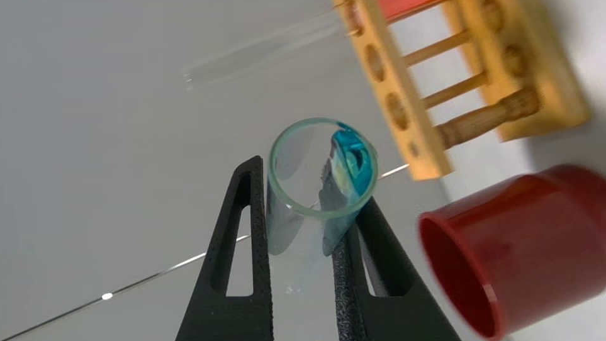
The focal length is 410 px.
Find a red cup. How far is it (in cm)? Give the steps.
Position in the image: (530, 244)
Edge pixels: (506, 180), (566, 307)
Span in the image = √((566 - 506)² + (307 - 180)²) = 140 px
True span ≈ 7.5 cm
Distance from the camera = focal length · true span / span in the image = 410 · 7.5 / 140 = 22.0 cm
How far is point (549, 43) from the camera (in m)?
0.213
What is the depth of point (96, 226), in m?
0.447
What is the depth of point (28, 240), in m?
0.448
